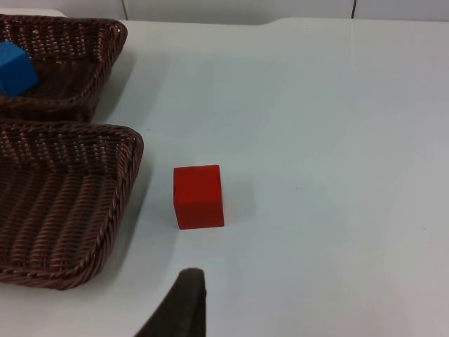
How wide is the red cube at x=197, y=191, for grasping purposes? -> 4.8cm
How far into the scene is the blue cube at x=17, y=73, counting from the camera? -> 58.3cm
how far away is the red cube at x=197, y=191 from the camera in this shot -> 43.7cm
